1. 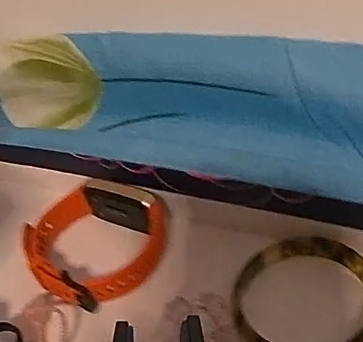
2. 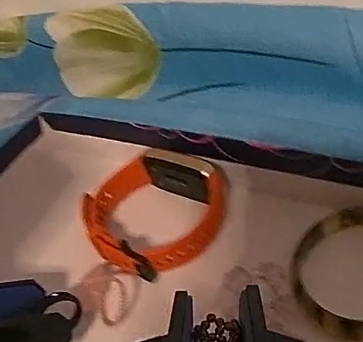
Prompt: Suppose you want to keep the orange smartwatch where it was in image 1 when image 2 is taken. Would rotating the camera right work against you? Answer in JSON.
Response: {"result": "no"}

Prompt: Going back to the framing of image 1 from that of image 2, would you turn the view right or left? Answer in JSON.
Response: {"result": "right"}

